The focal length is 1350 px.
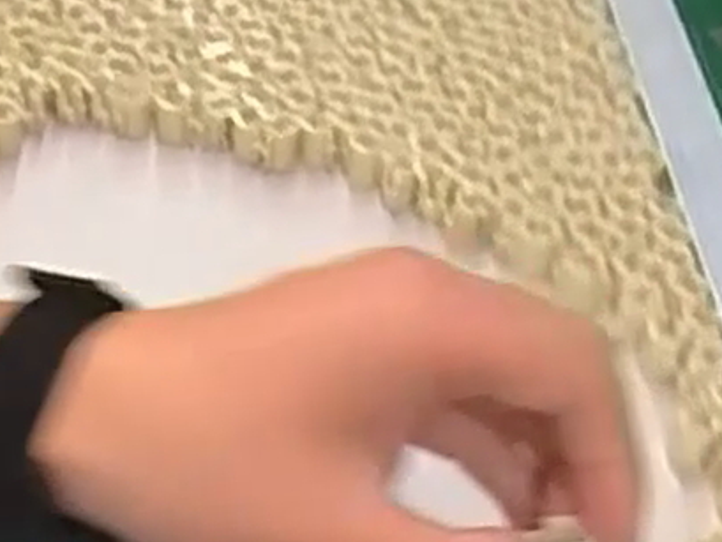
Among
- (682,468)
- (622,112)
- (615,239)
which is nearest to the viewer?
(682,468)

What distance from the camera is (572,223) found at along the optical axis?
52.3 centimetres

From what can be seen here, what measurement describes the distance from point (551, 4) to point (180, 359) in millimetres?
380

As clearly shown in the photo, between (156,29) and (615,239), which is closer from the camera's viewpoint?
(615,239)

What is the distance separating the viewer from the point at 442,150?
550mm

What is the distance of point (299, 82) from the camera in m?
0.567

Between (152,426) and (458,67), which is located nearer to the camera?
(152,426)

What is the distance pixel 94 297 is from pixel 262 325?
0.146 ft

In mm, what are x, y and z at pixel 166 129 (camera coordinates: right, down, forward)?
(-82, -59, 566)

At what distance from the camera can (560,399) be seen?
0.293 metres

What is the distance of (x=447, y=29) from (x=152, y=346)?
347 millimetres

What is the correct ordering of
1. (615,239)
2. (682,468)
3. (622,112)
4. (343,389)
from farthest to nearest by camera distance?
(622,112) → (615,239) → (682,468) → (343,389)

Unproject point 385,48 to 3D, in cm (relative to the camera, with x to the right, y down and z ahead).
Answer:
(1.0, -9.6, 59.4)

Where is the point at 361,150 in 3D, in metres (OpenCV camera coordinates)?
(-0.001, -0.048, 0.553)

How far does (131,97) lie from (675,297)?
233 millimetres

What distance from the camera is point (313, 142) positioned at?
21.84 inches

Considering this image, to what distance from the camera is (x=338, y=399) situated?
0.904ft

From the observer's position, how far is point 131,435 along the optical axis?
282mm

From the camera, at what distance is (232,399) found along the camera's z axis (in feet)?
0.923

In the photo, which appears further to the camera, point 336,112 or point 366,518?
point 336,112

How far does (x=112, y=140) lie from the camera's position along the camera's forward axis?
0.572 m

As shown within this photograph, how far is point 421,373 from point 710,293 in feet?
0.816
